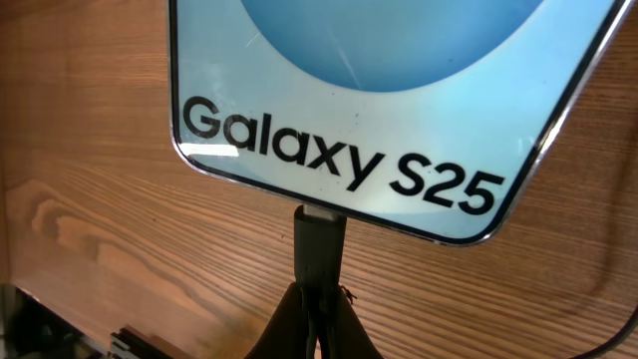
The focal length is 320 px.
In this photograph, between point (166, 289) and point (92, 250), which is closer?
point (166, 289)

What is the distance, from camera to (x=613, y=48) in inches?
7.54

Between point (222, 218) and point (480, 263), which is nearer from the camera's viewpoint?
point (480, 263)

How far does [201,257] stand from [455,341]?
276mm

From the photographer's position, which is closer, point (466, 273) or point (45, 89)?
point (466, 273)

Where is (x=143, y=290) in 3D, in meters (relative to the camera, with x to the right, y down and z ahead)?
(-0.238, 0.154, 0.442)

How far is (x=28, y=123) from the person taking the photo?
1.830ft

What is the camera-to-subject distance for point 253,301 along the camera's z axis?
0.346m

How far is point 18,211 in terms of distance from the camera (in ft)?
2.002

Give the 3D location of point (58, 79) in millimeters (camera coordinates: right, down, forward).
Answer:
(-401, -154, 498)

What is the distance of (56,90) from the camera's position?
1.653 ft

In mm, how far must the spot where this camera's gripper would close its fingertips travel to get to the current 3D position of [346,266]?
201

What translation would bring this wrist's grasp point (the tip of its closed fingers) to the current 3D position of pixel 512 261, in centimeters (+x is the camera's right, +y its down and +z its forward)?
(13.9, 2.4, 13.2)

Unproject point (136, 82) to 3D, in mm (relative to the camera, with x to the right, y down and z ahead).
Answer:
(-228, -122, 408)

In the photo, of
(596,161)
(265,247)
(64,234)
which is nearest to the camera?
(596,161)

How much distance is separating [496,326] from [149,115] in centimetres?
42.2

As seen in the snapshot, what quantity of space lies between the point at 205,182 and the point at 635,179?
359 mm

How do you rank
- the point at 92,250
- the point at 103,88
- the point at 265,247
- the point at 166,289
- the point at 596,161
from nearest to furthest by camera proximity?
the point at 596,161 < the point at 265,247 < the point at 166,289 < the point at 103,88 < the point at 92,250

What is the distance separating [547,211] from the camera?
0.214 m

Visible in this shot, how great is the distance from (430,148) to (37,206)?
2.397 feet

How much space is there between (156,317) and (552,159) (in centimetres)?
47.8

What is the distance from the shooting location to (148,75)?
0.396m

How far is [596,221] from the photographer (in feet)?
0.664

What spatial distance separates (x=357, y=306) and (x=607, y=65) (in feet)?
0.814

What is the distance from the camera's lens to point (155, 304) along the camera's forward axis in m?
0.432

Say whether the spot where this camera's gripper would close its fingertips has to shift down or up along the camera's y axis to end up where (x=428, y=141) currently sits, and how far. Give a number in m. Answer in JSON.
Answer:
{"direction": "up", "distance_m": 0.042}

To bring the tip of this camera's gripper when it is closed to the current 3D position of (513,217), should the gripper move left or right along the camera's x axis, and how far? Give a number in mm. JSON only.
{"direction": "right", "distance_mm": 138}
